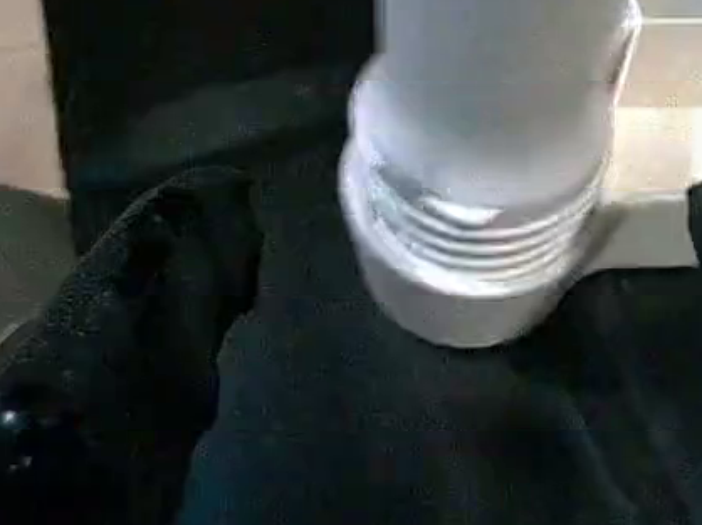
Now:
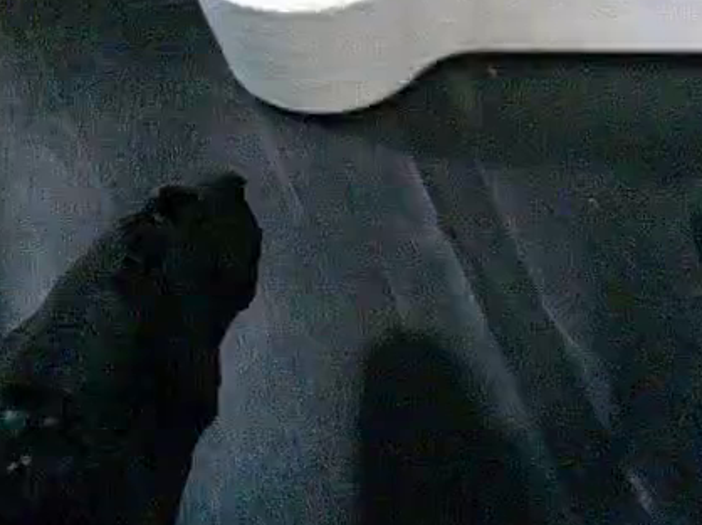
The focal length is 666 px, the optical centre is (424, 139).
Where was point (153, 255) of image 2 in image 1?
on the gripper
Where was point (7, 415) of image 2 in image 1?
on the gripper
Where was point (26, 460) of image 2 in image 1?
on the gripper
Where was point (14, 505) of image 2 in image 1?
on the gripper
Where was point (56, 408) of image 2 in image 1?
on the gripper
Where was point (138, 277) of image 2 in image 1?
on the gripper
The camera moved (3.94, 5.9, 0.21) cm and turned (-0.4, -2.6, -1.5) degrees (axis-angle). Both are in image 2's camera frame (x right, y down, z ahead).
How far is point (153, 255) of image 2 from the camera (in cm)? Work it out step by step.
Same point in image 1: it moves with the camera, so can't triangulate
Depth ≈ 7.5 cm
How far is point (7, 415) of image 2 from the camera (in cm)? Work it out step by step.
Same point in image 1: it moves with the camera, so can't triangulate
Depth ≈ 5.6 cm
